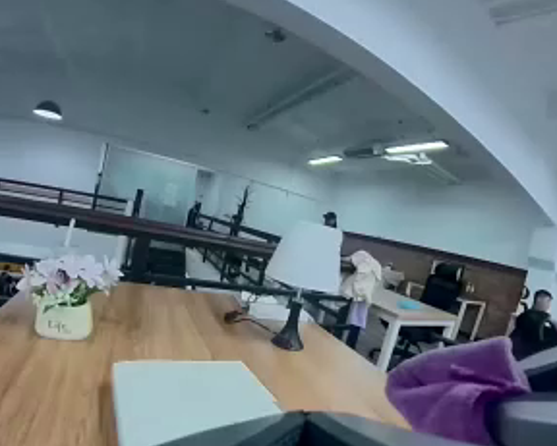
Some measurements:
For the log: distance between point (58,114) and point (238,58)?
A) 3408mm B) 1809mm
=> A
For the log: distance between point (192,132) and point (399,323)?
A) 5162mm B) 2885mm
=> A
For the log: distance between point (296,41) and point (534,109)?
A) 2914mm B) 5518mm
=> A
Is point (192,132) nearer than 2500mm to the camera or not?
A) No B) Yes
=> A
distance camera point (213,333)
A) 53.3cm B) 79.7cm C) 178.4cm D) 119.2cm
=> B
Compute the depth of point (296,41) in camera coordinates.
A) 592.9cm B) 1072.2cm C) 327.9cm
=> C
